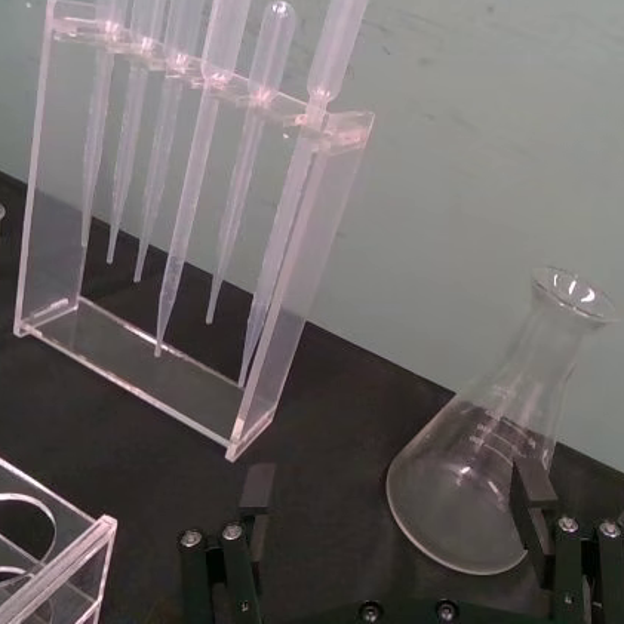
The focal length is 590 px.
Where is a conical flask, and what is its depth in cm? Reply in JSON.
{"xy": [451, 476], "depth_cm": 28.0}
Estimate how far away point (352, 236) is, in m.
0.708
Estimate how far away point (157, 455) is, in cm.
29.5
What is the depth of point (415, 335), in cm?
71.9
